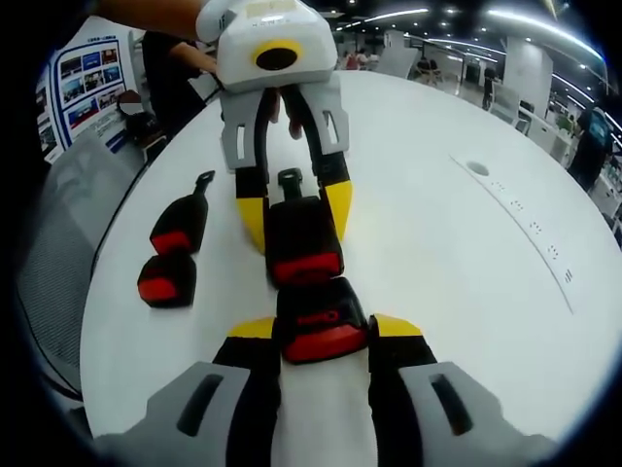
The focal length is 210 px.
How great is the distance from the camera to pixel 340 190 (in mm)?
155

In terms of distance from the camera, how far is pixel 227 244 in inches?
7.01

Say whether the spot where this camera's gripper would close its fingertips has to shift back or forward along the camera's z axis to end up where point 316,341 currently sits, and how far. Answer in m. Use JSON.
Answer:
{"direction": "back", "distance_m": 0.030}

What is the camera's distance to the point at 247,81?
9.8 cm

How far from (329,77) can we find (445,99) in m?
0.85

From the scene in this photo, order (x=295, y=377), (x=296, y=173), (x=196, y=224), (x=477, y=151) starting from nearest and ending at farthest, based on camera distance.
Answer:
(x=295, y=377)
(x=196, y=224)
(x=296, y=173)
(x=477, y=151)

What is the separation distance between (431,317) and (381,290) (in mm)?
42

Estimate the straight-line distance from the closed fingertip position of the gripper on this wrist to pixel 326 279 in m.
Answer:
0.03

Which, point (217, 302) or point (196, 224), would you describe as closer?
point (217, 302)

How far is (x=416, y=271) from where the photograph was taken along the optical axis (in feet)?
0.47

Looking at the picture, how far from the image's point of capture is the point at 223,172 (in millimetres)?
274

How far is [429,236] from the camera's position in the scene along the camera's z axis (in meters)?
0.16

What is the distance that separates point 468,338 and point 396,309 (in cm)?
6.3

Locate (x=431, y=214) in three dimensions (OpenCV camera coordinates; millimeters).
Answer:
(114, -15, 183)

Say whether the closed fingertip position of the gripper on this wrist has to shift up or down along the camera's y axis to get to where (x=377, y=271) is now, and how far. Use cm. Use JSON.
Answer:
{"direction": "up", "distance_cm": 3.0}

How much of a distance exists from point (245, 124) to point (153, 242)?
0.453 ft

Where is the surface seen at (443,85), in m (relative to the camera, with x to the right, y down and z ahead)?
(2.788, -3.197, 3.047)

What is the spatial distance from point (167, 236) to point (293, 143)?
241 mm

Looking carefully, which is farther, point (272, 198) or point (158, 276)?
point (272, 198)

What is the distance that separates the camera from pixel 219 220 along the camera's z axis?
7.96 inches

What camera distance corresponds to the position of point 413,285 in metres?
0.14

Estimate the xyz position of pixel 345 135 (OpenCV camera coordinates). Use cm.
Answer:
(2.1, -7.1, 14.3)

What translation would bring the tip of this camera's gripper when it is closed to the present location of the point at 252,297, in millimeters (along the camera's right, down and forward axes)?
(-52, -12, 16)

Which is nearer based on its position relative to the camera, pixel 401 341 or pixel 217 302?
pixel 401 341

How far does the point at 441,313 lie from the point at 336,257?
3.44 inches

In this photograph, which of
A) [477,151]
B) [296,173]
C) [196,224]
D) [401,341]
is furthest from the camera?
[477,151]

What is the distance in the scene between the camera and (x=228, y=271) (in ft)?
0.52
